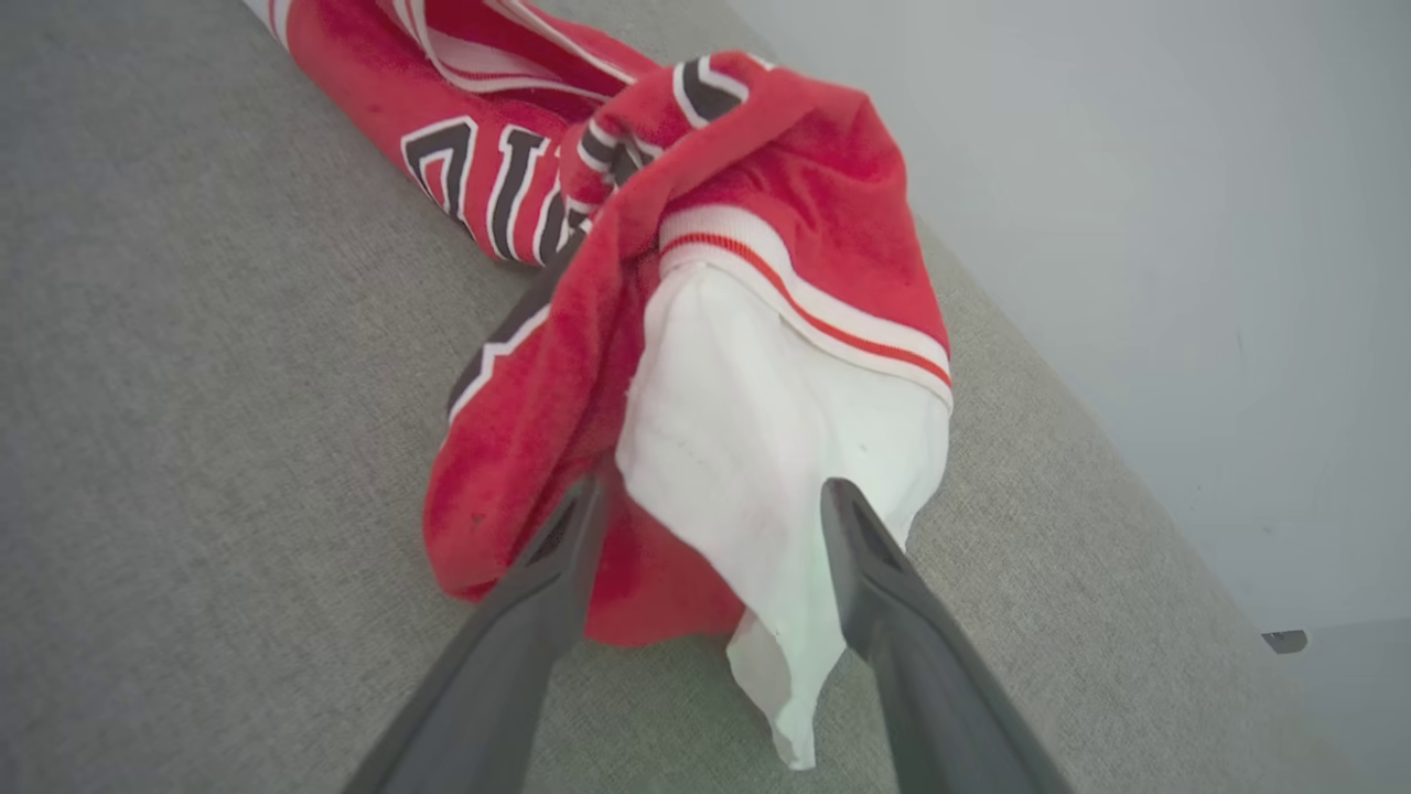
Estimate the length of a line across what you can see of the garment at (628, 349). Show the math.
Physical size ≈ 12.2 cm
Opposite edges: (449, 409), (919, 254)
Apparent size = √((919 − 449)² + (409 − 254)²) = 495 px
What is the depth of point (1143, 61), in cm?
33.5
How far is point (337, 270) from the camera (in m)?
0.17
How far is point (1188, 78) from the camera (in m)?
0.32
